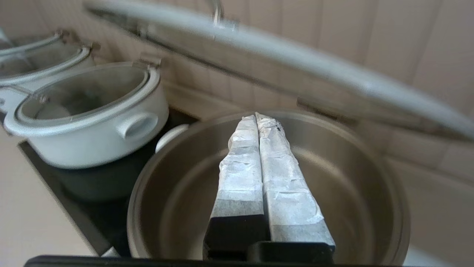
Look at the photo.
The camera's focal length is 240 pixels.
<question>A snug case is made for the handle and another for the pot at pixel 89,118. Which case should the gripper reach for to store the pot at pixel 89,118, the bigger box or the smaller box?</question>
<answer>the bigger box</answer>
<question>For the sentence 'the handle is ___ than the pot at pixel 89,118', which word would give a correct statement, bigger or smaller?</question>
<answer>smaller</answer>
